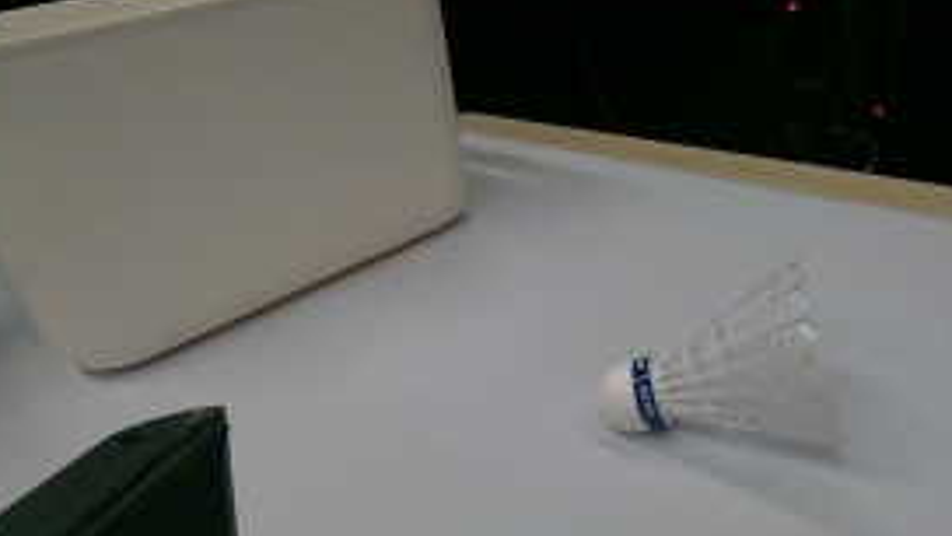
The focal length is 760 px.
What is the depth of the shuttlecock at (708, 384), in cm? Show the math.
Physical size ≈ 7.7 cm
Edges: (602, 414), (821, 354)
Apparent size = √((821 - 602)² + (414 - 354)²) = 227 px
Depth = focal length × physical size / apparent size = 760 × 7.7 / 227 = 25.8 cm
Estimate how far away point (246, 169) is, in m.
0.36
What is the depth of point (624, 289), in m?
0.36
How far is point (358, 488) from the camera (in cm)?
26.9
